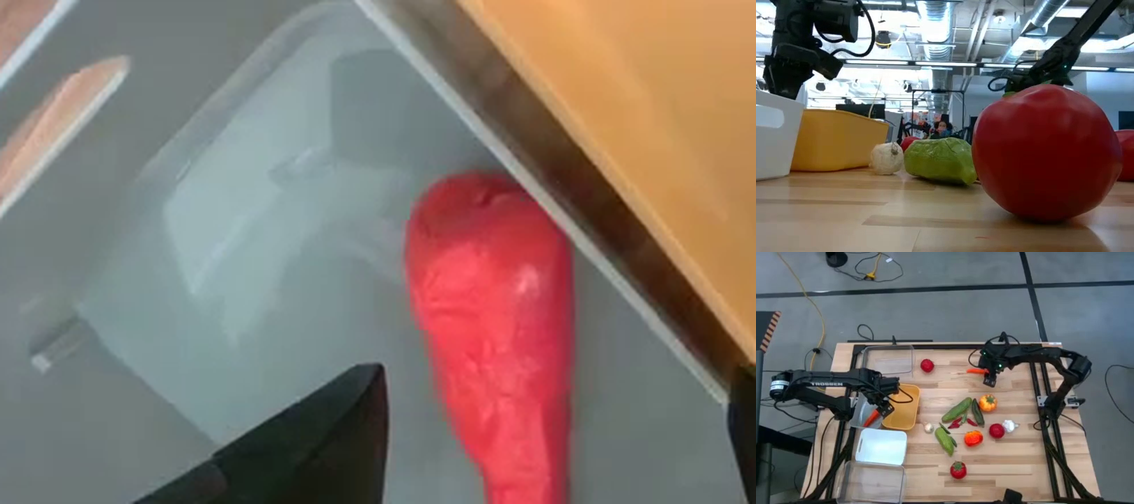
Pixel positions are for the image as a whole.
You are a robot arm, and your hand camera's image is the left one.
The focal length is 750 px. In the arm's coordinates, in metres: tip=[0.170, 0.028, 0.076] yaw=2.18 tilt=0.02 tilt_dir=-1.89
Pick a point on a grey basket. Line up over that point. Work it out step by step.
Grey basket: at (28, 312)
Going straight down, the gripper lands at: (542, 285)
Offset right in the picture ≈ -0.123 m
Offset up in the picture ≈ -0.013 m
Picture right, in the arm's axes = (cos(yaw), sin(yaw)) = (cos(2.18), sin(2.18)) = (-0.572, 0.820)
Picture up, in the arm's axes = (-sin(yaw), cos(yaw)) = (-0.820, -0.572)
Move = offset right × picture right + offset up × picture up = -0.123 × (-0.572, 0.820) + (-0.013) × (-0.820, -0.572) = (0.081, -0.093) m
Goal = tip + move = (0.170, 0.028) + (0.081, -0.093) = (0.251, -0.065) m
Length of the move = √(0.081² + (-0.093)²) = 0.123 m
Lined up before moving (within 0.02 m)? 0.123 ≥ 0.02, so no
